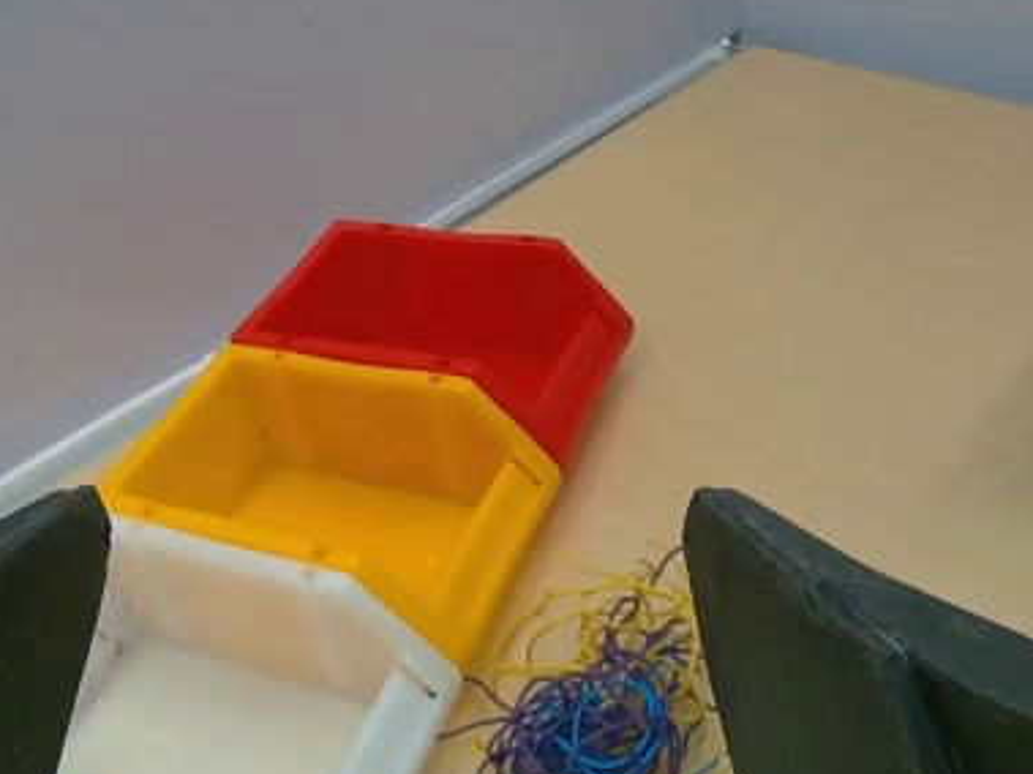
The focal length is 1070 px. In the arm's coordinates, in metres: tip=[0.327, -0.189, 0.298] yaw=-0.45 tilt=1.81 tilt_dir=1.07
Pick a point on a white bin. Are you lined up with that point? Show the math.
White bin: pixel (260, 709)
Where the gripper would land if lowered vertically: below the picture
Error right in the picture ≈ -0.122 m
Error up in the picture ≈ 0.179 m
Picture right, in the arm's axes = (cos(yaw), sin(yaw)) = (cos(-0.45), sin(-0.45)) = (0.900, -0.435)
Picture up, in the arm's axes = (-sin(yaw), cos(yaw)) = (0.435, 0.900)
Move = error right × picture right + error up × picture up = -0.122 × (0.900, -0.435) + 0.179 × (0.435, 0.900) = (-0.032, 0.214) m
New position = tip + move = (0.327, -0.189) + (-0.032, 0.214) = (0.295, 0.025) m
Distance to move = √((-0.032)² + 0.214²) = 0.216 m
Lined up (within 0.02 m)? 0.216 ≥ 0.02, so no
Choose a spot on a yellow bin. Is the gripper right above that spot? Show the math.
Yellow bin: pixel (377, 472)
Where the gripper would land if lowered vertically: below the picture
Error right in the picture ≈ -0.071 m
Error up in the picture ≈ 0.310 m
Picture right, in the arm's axes = (cos(yaw), sin(yaw)) = (cos(-0.45), sin(-0.45)) = (0.900, -0.435)
Picture up, in the arm's axes = (-sin(yaw), cos(yaw)) = (0.435, 0.900)
Move = error right × picture right + error up × picture up = -0.071 × (0.900, -0.435) + 0.310 × (0.435, 0.900) = (0.071, 0.310) m
New position = tip + move = (0.327, -0.189) + (0.071, 0.310) = (0.398, 0.121) m
Distance to move = √(0.071² + 0.310²) = 0.318 m
Lined up (within 0.02 m)? 0.318 ≥ 0.02, so no
